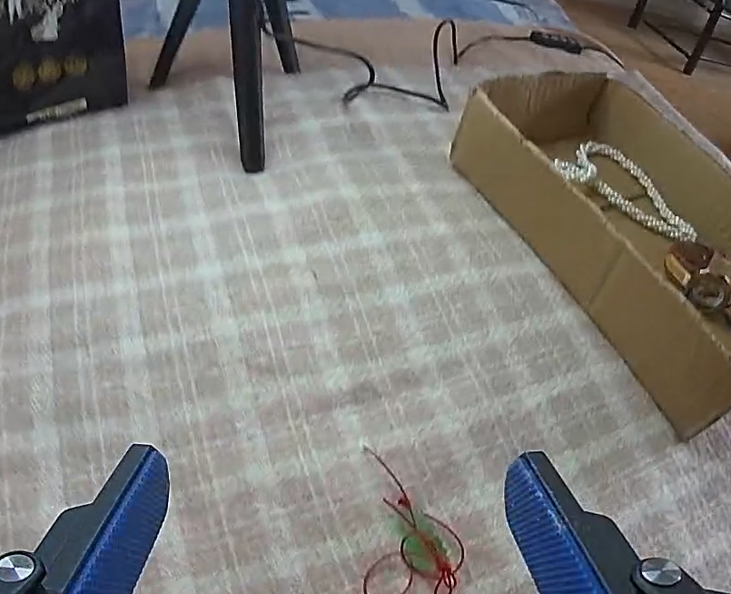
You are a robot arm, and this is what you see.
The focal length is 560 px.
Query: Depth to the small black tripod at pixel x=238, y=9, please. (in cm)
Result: 32 cm
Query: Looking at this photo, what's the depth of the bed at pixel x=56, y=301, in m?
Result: 0.27 m
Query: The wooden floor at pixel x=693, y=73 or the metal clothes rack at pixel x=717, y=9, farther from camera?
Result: The wooden floor
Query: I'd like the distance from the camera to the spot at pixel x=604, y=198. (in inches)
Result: 16 in
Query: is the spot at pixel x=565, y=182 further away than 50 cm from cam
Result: No
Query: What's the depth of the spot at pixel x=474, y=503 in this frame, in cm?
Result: 24 cm
